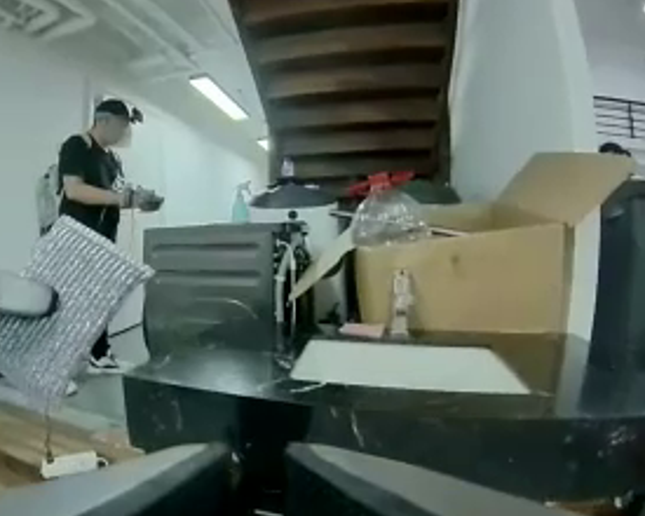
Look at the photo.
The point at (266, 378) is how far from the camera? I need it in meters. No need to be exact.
0.59 m
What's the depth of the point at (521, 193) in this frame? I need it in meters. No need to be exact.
1.20 m
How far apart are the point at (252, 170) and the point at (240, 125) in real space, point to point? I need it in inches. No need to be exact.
37 in
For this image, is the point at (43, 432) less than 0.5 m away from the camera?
no
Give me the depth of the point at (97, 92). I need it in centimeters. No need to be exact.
230 cm
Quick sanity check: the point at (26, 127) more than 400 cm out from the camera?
no
